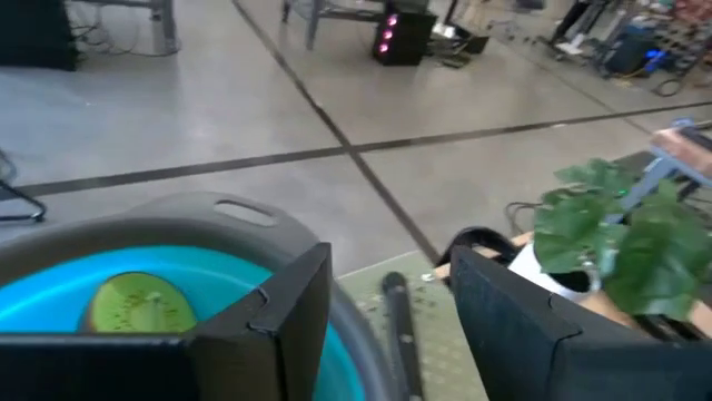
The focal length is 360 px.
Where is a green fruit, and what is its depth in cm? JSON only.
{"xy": [139, 304], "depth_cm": 16.5}
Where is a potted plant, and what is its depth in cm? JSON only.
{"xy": [641, 256], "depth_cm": 34.6}
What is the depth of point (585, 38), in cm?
492.3
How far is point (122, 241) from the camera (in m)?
0.171
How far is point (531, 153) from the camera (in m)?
2.878
